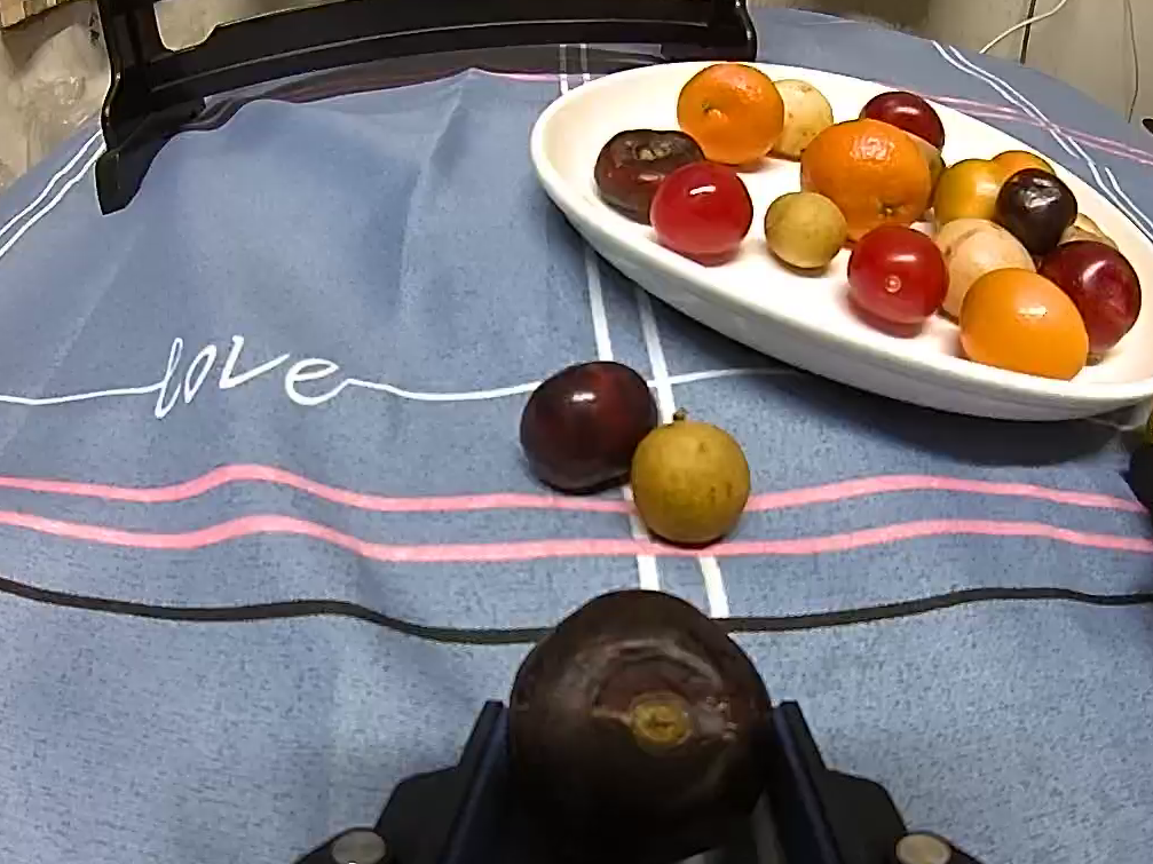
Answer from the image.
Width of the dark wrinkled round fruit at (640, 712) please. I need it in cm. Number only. 4.3
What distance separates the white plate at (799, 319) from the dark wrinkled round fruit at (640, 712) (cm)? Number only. 9.5
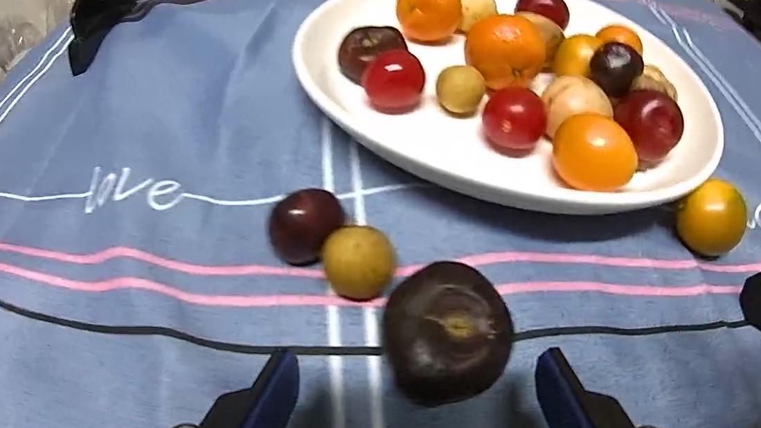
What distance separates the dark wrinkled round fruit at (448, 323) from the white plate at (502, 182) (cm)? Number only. 5.3
